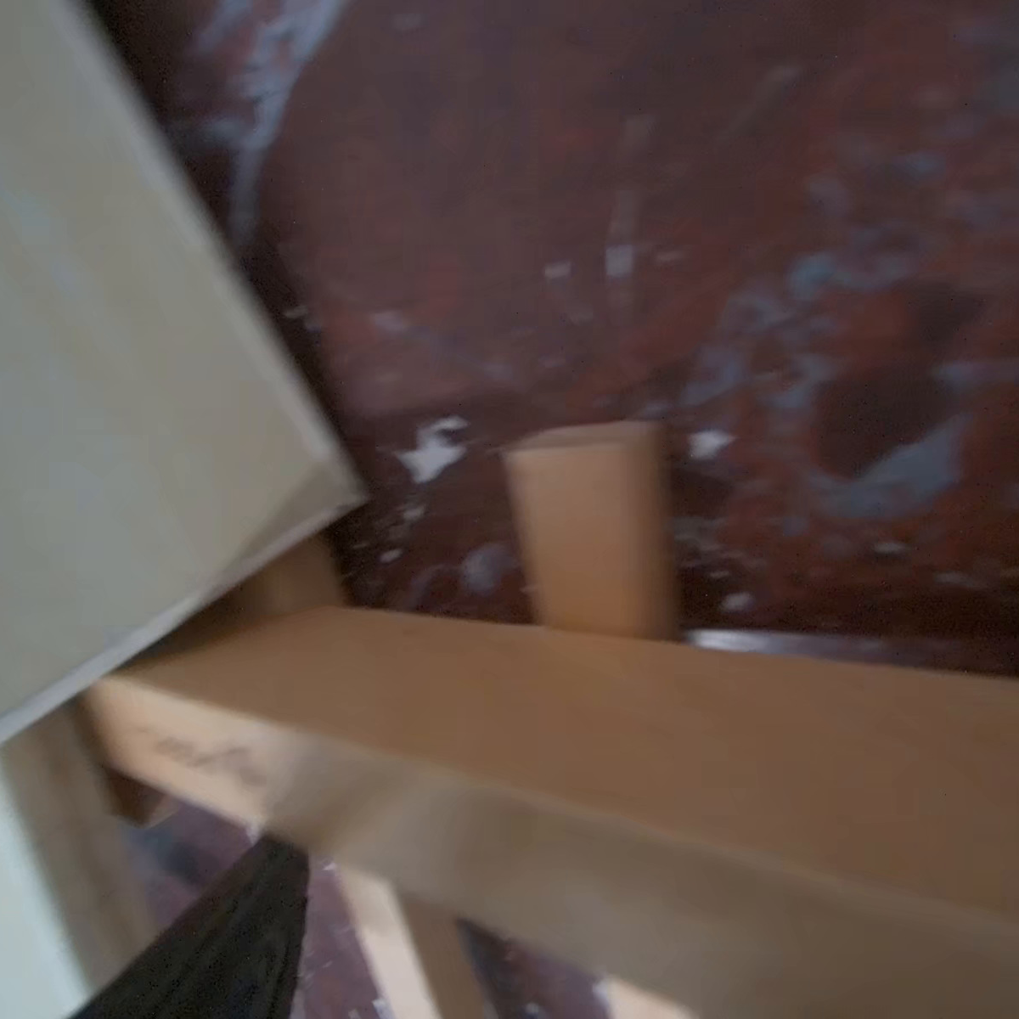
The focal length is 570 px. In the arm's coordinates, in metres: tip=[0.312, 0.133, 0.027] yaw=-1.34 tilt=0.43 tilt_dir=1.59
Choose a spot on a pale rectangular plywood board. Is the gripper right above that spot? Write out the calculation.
Pale rectangular plywood board: at (42, 440)
Where the gripper would land: (599, 740)
Offset right in the image ≈ -0.077 m
Offset up in the image ≈ 0.059 m
Image right, in the arm's axes = (cos(yaw), sin(yaw)) = (cos(-1.34), sin(-1.34)) = (0.229, -0.973)
Image up, in the arm's axes = (-sin(yaw), cos(yaw)) = (0.973, 0.229)
Move = offset right × image right + offset up × image up = -0.077 × (0.229, -0.973) + 0.059 × (0.973, 0.229) = (0.040, 0.088) m
Goal = tip + move = (0.312, 0.133) + (0.040, 0.088) = (0.352, 0.221) m
Distance to move = √(0.040² + 0.088²) = 0.097 m
Lined up (within 0.02 m)? 0.097 ≥ 0.02, so no
